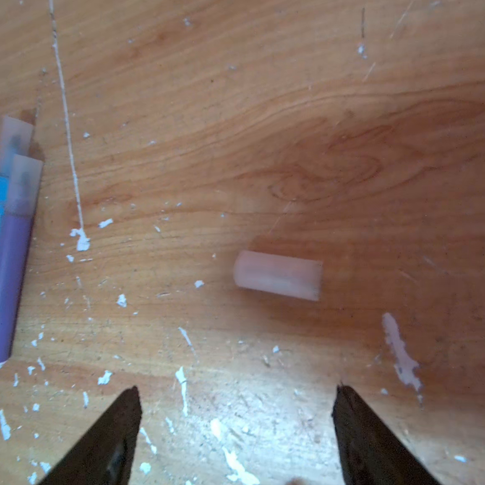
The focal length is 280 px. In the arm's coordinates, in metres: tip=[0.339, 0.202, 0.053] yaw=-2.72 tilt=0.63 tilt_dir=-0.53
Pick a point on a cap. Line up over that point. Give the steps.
Cap: at (277, 276)
Where the gripper would land: (267, 360)
Offset right in the image ≈ 0.008 m
Offset up in the image ≈ 0.037 m
Image right, in the arm's axes = (cos(yaw), sin(yaw)) = (cos(-2.72), sin(-2.72)) = (-0.912, -0.409)
Image up, in the arm's axes = (-sin(yaw), cos(yaw)) = (0.409, -0.912)
Move = offset right · image right + offset up · image up = 0.008 · (-0.912, -0.409) + 0.037 · (0.409, -0.912) = (0.008, -0.037) m
Goal = tip + move = (0.339, 0.202) + (0.008, -0.037) = (0.347, 0.165) m
Distance to move = √(0.008² + (-0.037)²) = 0.038 m
Lined up already (within 0.02 m)? 0.038 ≥ 0.02, so no
